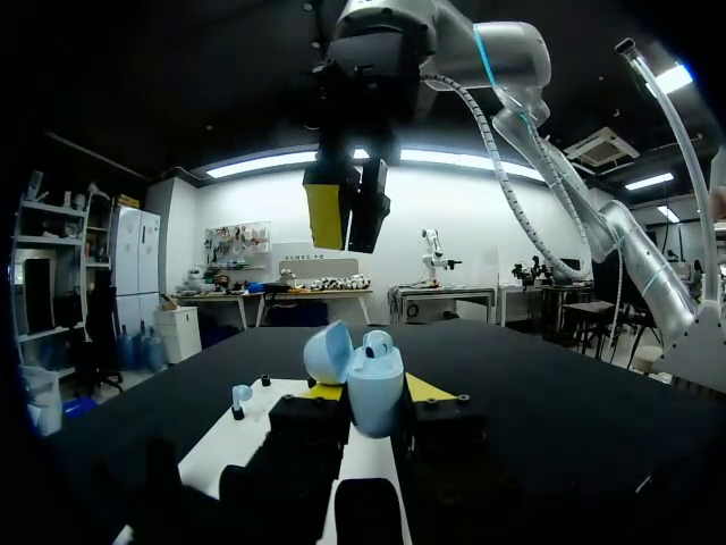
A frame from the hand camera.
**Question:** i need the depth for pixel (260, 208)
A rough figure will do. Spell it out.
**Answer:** three hundred centimetres

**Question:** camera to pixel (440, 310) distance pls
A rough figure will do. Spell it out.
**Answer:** three hundred four centimetres

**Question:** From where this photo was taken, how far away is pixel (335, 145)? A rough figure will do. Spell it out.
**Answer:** twelve centimetres

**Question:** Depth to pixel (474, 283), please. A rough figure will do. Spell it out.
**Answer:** three hundred one centimetres

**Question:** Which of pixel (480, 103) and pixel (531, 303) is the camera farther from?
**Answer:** pixel (531, 303)

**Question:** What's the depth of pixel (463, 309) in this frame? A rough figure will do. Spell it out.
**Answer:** three hundred nineteen centimetres

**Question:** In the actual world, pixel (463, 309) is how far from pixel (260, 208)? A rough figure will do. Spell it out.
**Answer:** three hundred twenty-two centimetres

